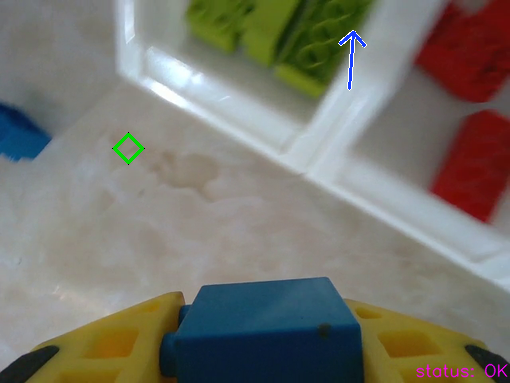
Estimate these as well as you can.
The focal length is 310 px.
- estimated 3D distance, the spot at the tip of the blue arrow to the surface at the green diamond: 15.7cm
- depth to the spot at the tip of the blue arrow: 18.3cm
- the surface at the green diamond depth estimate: 20.6cm
